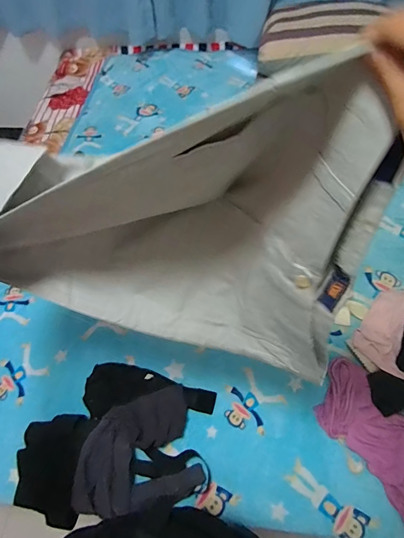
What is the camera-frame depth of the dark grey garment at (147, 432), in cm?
84.7
